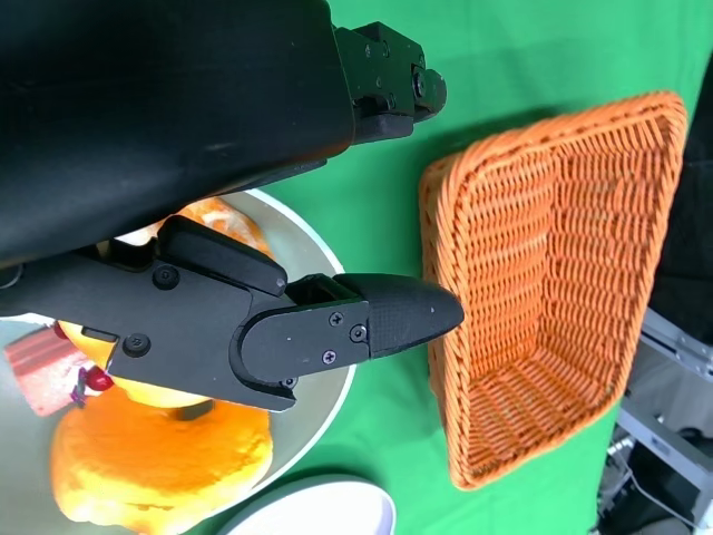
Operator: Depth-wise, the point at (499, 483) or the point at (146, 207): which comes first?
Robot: the point at (146, 207)
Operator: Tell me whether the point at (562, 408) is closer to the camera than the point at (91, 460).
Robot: no
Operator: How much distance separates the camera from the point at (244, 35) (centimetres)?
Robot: around 7.1 cm
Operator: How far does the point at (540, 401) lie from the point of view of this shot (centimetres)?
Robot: around 40.8 cm
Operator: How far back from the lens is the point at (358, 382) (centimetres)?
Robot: around 37.2 cm
